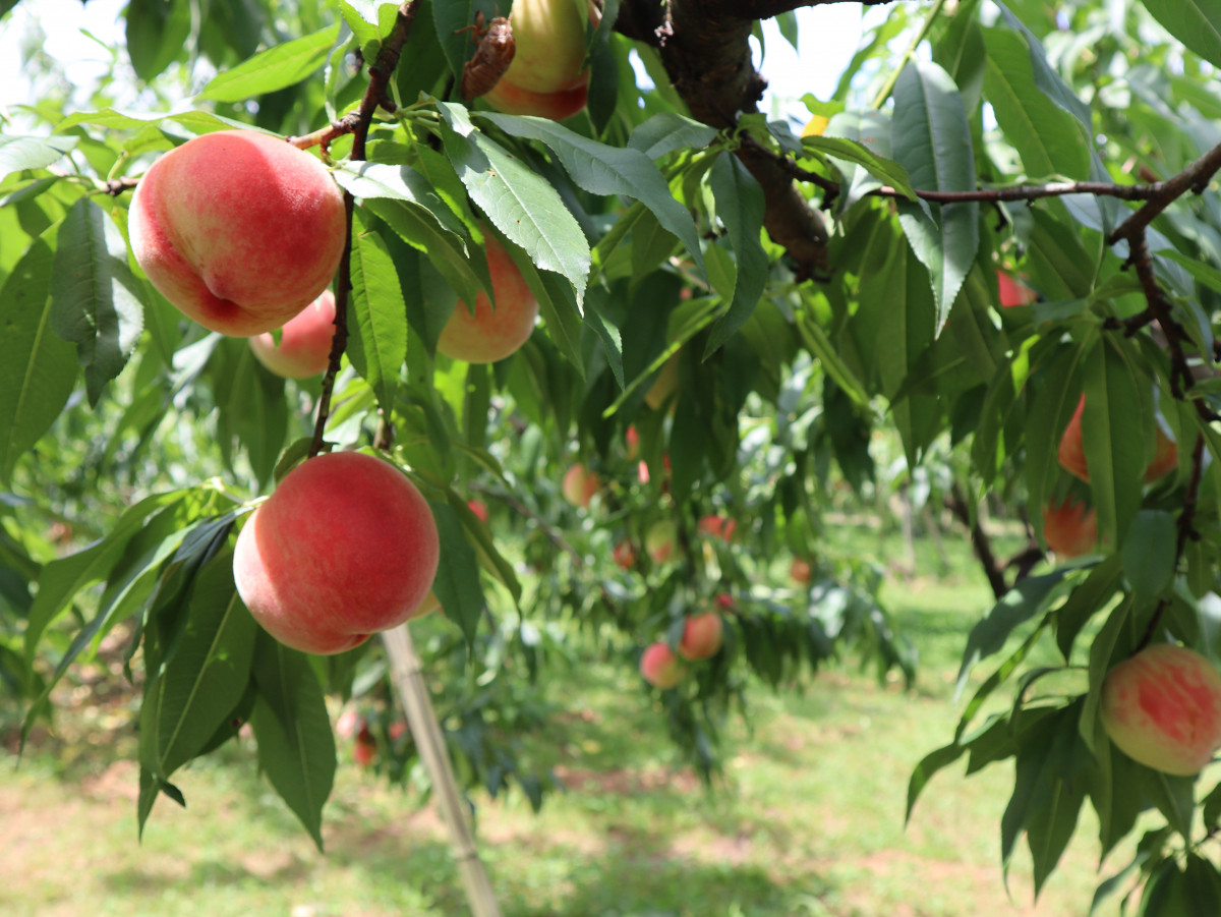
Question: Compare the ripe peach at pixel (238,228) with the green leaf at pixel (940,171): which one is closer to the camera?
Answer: ripe peach

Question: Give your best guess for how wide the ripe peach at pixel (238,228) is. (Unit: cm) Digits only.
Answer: 7.9

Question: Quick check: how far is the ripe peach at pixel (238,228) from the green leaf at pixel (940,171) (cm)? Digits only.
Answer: 31.6

